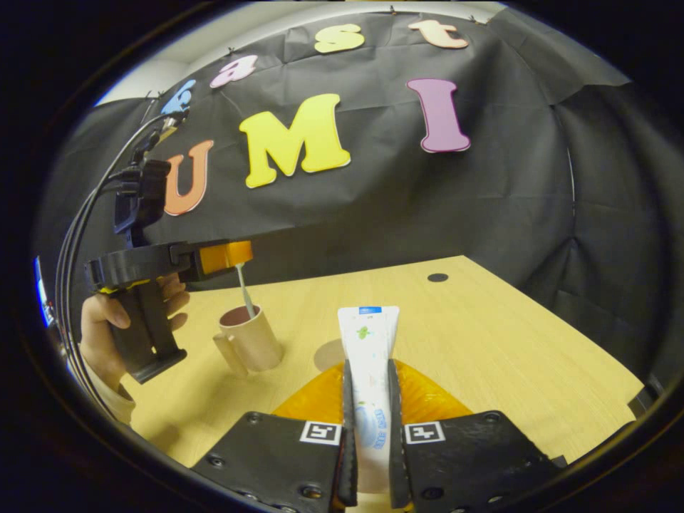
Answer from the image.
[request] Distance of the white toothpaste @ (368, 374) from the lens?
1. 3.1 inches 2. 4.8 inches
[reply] 2. 4.8 inches
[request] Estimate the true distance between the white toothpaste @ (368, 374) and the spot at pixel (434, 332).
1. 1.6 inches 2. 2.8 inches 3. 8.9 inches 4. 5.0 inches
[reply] 3. 8.9 inches
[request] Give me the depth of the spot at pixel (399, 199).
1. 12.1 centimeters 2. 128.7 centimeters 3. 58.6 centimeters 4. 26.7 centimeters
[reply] 3. 58.6 centimeters
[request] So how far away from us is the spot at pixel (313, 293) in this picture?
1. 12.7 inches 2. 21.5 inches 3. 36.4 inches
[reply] 2. 21.5 inches
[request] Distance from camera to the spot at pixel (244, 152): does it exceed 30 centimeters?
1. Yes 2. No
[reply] 1. Yes
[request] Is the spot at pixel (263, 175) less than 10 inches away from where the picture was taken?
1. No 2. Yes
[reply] 1. No
